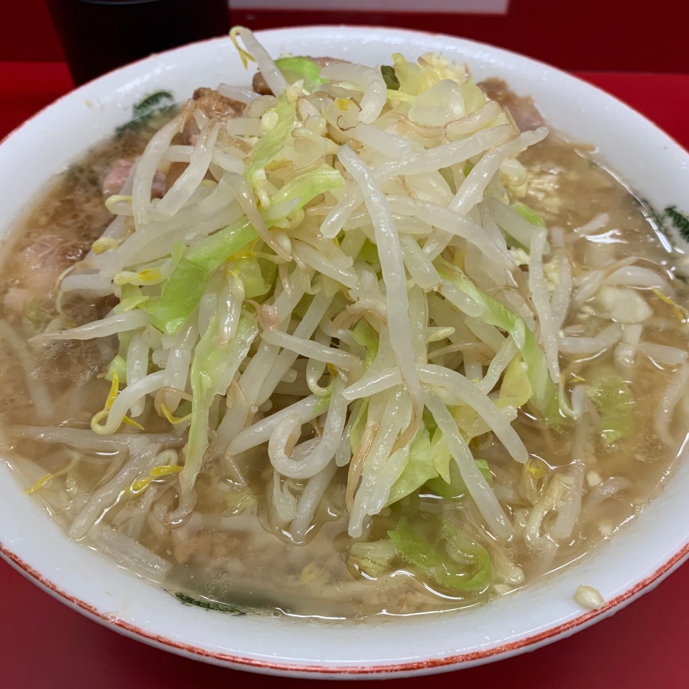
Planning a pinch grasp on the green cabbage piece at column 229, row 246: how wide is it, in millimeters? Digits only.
21
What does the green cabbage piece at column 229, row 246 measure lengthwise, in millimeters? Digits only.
65
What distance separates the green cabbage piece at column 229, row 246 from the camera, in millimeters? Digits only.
271
